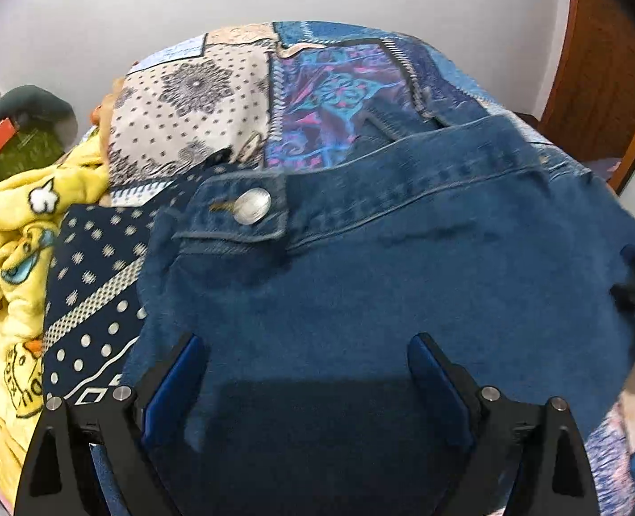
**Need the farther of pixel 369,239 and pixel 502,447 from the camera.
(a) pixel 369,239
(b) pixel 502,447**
a

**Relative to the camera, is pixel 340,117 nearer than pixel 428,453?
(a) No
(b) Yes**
a

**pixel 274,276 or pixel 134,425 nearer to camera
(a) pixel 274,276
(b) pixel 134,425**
b

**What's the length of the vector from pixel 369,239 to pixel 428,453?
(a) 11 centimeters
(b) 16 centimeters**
a

